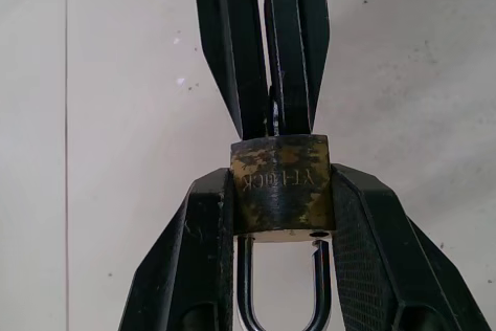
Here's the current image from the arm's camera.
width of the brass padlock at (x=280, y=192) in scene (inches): 0.8
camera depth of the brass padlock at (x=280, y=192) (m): 0.087
